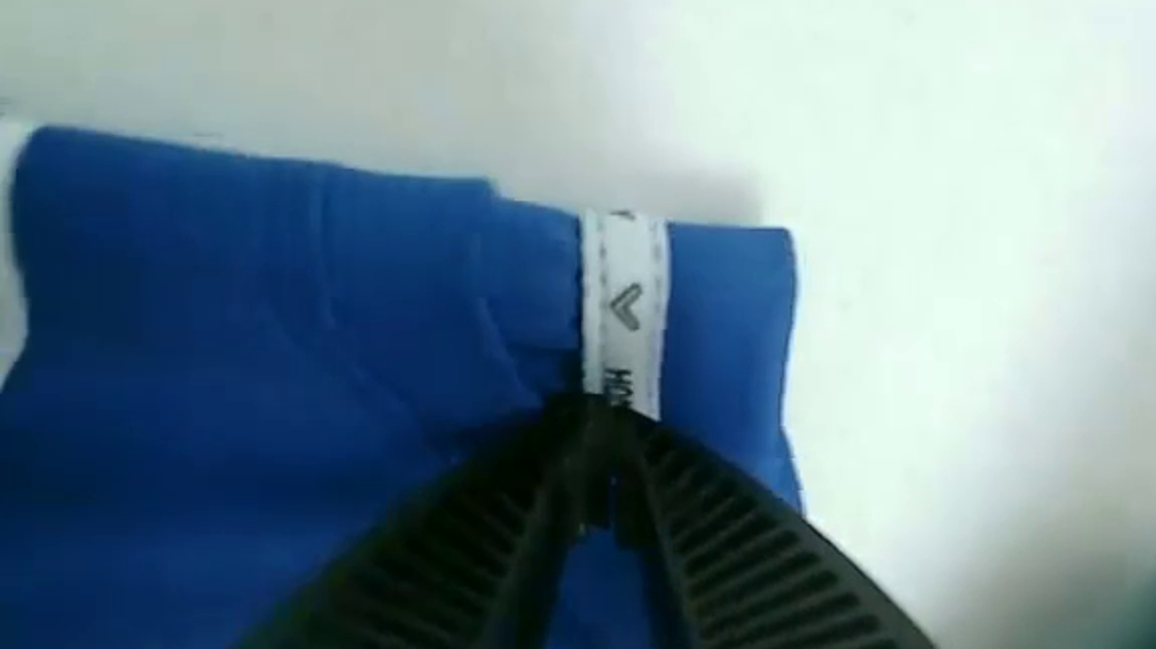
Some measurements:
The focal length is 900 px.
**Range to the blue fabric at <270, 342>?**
Roughly 11.4 cm

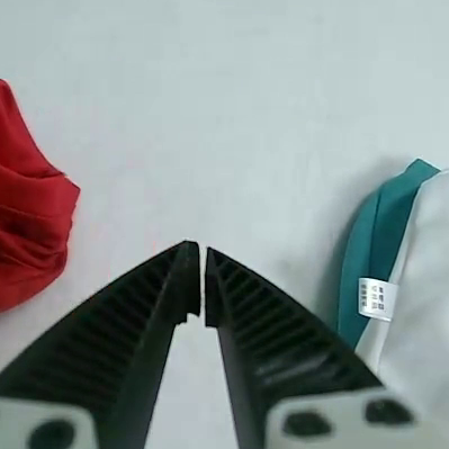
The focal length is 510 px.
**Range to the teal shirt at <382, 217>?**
Roughly 23.8 cm

